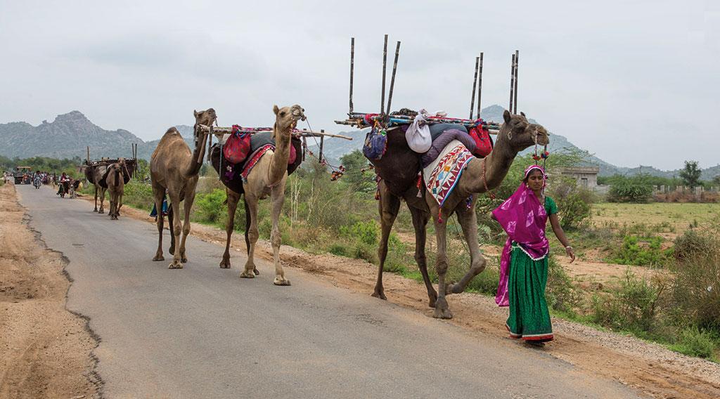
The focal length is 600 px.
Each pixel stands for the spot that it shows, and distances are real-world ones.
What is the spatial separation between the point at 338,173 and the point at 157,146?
5.85 metres

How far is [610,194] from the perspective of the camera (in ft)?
180

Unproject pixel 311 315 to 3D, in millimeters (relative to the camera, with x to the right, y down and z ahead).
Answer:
(-596, 1439, 7422)

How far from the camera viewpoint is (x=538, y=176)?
20.8ft

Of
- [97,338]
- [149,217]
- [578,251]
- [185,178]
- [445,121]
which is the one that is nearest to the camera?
[97,338]

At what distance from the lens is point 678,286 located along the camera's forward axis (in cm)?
870

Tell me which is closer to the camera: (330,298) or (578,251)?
(330,298)

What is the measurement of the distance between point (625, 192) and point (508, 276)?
5215 centimetres

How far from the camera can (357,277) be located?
1129cm

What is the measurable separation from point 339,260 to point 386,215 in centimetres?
457

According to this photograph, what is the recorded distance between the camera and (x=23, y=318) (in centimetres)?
722

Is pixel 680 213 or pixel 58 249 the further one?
pixel 680 213

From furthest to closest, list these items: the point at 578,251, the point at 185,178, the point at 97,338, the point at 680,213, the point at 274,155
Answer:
the point at 680,213 > the point at 578,251 > the point at 185,178 > the point at 274,155 > the point at 97,338

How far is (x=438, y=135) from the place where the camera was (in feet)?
26.3

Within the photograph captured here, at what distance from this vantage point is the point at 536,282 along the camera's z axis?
6379 millimetres

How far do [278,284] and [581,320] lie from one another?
458 centimetres

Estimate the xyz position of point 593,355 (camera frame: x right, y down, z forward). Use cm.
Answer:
(239, 161, 616)

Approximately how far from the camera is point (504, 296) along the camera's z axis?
6773 millimetres

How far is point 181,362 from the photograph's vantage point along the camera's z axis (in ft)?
18.2

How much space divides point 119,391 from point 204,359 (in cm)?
93

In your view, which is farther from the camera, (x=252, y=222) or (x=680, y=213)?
(x=680, y=213)

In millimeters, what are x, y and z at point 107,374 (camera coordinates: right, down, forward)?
(-2200, 1520, 5223)

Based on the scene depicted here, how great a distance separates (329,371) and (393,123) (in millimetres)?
4048
